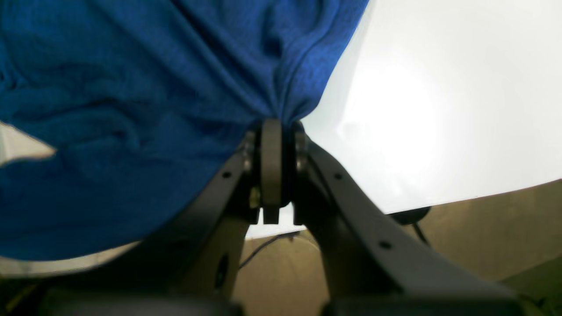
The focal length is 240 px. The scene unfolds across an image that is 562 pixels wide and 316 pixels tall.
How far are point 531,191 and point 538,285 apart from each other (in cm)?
48.0

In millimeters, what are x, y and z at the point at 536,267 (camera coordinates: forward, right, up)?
(996, 1079, -462)

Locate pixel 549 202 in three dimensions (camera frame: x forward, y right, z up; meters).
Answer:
(0.900, 1.023, -0.169)

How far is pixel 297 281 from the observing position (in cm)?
121.4

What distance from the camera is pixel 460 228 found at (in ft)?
3.247

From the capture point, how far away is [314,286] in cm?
120.8

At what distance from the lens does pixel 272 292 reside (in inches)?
49.78

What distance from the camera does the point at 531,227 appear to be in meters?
0.942

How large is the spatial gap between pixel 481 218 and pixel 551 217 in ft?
0.811

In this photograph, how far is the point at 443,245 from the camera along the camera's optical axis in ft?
3.369

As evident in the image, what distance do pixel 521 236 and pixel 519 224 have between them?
0.191 ft

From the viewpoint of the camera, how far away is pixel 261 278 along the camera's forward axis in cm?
124.3

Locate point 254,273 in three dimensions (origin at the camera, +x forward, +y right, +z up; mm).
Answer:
(1239, -139, -594)

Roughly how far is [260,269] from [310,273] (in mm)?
253

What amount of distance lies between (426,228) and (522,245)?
1.273 ft

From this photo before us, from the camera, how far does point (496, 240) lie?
0.983 m

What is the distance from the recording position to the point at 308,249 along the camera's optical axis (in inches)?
44.81

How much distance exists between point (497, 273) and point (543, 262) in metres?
0.177
